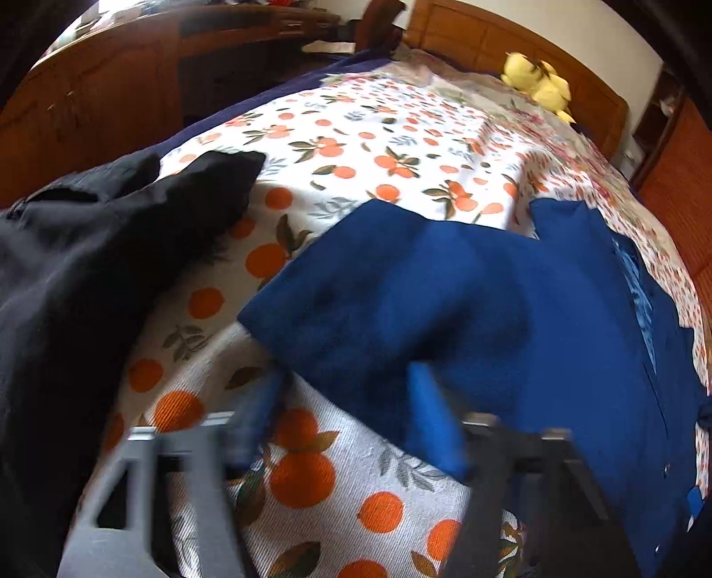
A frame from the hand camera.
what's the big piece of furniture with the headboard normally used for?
sleeping on
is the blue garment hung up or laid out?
it's laid out flat on the bed.
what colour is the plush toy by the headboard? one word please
yellow
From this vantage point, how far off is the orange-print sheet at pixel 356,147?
About 0.235 m.
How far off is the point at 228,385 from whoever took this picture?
About 0.094 m.
